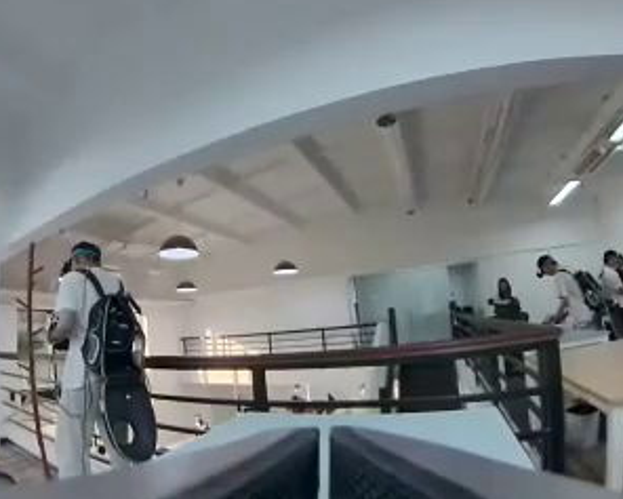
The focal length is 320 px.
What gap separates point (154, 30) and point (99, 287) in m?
2.11

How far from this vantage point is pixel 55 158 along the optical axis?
8.472 ft

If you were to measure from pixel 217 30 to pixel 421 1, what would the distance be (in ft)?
4.43

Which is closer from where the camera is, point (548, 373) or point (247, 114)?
point (548, 373)

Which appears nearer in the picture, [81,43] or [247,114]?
[247,114]

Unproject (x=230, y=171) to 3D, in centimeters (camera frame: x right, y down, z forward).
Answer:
(-134.7, -130.3, 516.6)

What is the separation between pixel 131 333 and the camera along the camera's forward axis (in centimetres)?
156.9

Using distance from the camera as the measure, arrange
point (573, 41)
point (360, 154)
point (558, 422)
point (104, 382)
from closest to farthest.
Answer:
point (558, 422) → point (573, 41) → point (104, 382) → point (360, 154)

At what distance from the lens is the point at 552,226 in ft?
16.80

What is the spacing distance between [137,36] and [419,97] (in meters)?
2.44

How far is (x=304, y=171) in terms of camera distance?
17.696 ft

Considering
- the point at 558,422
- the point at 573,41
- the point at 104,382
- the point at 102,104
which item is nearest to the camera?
the point at 558,422

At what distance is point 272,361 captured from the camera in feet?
4.59

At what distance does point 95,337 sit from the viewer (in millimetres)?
1428

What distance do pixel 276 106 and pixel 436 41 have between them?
85.6 cm

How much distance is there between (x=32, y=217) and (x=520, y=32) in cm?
402.4

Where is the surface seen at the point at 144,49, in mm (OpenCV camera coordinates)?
(-1377, -1656, 2242)

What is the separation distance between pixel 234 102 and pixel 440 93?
3.635 feet

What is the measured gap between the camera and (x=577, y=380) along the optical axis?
1.03 meters

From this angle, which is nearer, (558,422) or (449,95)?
(558,422)

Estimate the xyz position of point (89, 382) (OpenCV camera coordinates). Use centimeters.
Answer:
(-117.9, 67.9, 140.2)

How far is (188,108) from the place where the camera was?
1.87 metres

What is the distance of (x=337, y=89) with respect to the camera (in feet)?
4.81
